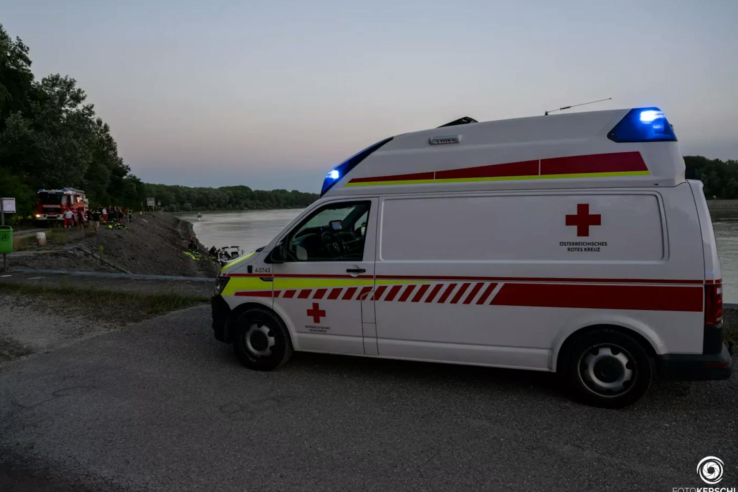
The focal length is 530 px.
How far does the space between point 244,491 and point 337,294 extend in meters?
2.24

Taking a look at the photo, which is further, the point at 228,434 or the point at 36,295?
the point at 36,295

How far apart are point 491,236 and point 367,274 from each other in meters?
1.25

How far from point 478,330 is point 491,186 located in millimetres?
1316

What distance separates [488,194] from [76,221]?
40.3m

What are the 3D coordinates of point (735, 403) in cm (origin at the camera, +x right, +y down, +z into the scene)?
(319, 137, 452)

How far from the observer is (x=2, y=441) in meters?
4.21

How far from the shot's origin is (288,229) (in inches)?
218

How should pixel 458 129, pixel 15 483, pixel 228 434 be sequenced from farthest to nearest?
pixel 458 129 > pixel 228 434 > pixel 15 483

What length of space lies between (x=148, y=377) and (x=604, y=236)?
482 cm

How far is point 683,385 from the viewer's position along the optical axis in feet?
16.4

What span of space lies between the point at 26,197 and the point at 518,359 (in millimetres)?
41498

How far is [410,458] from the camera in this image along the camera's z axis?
3.74m

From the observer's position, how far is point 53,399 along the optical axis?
5164 millimetres

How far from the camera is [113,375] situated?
5.83 meters

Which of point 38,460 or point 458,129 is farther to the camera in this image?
point 458,129

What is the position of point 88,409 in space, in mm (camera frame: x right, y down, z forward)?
(-2559, 1494, 4861)

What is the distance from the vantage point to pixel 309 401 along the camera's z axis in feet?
16.0

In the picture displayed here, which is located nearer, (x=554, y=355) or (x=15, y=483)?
(x=15, y=483)

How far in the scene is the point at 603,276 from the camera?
433 cm

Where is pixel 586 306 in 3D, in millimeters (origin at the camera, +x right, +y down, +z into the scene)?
(1834, 510, 4395)

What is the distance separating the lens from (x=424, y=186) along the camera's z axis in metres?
5.03

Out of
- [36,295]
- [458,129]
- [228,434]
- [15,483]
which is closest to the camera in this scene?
[15,483]
